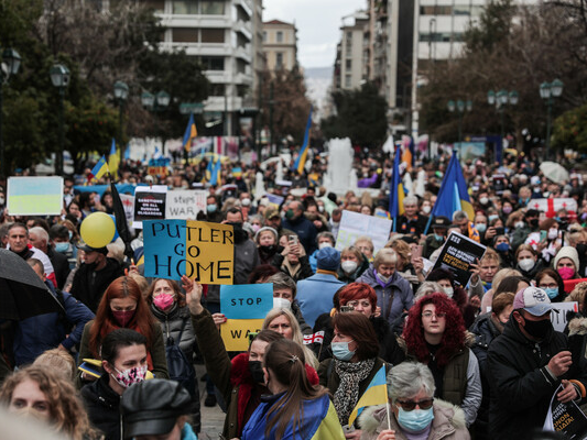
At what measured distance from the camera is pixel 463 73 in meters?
55.2

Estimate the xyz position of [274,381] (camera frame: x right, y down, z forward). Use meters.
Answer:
(-0.08, 0.73, 4.03)

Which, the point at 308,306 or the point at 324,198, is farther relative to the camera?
the point at 324,198

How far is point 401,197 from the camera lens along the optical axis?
15.6m

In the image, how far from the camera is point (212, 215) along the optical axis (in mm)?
13388

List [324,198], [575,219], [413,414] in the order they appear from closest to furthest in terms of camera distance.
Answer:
[413,414]
[575,219]
[324,198]

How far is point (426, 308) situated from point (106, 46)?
120 ft

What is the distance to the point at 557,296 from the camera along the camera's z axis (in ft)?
24.4

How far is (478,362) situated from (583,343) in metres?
0.93

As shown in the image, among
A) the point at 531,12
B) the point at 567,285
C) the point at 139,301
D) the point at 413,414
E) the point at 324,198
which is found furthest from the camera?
the point at 531,12

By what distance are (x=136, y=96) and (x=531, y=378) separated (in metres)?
42.2

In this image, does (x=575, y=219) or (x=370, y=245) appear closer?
(x=370, y=245)

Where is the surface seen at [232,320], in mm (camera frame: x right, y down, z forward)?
(-414, 688, 6113)

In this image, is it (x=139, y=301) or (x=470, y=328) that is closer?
(x=139, y=301)

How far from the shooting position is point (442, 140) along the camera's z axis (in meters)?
60.4

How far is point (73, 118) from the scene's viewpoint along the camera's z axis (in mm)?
32142

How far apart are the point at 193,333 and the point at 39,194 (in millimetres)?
6418

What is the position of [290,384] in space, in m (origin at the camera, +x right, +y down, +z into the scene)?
(-0.01, 0.73, 3.97)

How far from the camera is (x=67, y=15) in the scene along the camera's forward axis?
37639mm

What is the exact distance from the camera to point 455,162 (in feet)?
49.1

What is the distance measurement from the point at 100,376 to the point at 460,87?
5200 cm

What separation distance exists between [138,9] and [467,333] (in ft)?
157

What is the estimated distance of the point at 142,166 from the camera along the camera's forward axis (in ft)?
125
